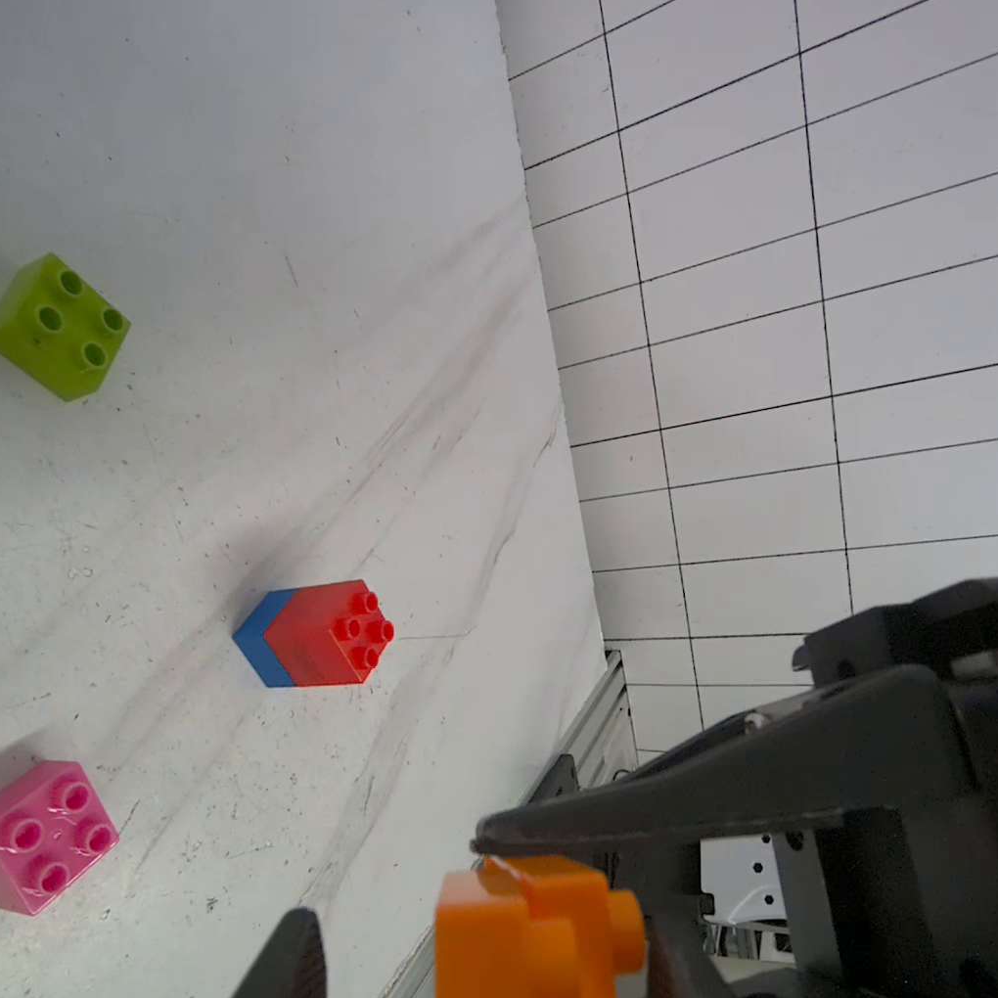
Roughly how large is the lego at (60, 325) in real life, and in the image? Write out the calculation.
Real size ~ 3.5 cm
Endpoints: (27, 372), (90, 286)
Apparent size = sqrt((90 - 27)**2 + (372 - 286)**2) = 107 px
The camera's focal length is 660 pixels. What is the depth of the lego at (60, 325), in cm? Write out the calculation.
Distance = focal length * real size / apparent size = 660 * 3.5 / 107 = 21.6 cm
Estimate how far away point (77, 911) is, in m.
0.23
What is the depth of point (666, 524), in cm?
72.7
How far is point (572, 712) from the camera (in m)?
0.67
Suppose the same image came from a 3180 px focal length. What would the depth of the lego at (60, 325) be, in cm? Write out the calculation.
Distance = focal length * real size / apparent size = 3180 * 3.5 / 107 = 104.0 cm
